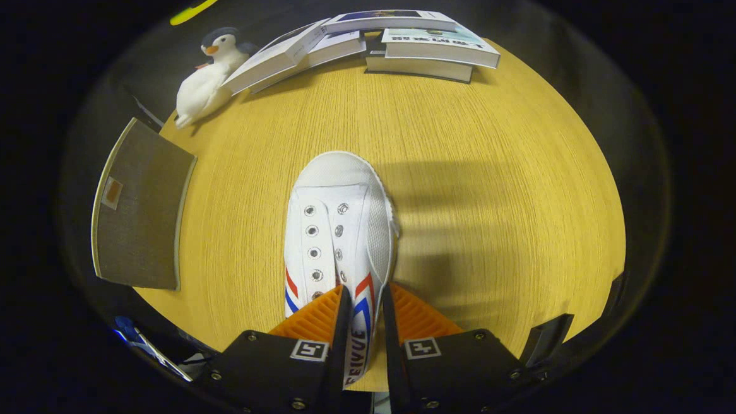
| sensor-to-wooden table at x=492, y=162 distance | 19 centimeters |
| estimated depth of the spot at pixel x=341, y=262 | 14 centimeters |
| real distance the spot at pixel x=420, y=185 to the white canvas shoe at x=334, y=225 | 10 centimeters |
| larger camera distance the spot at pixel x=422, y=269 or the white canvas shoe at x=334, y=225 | The spot at pixel x=422, y=269 |
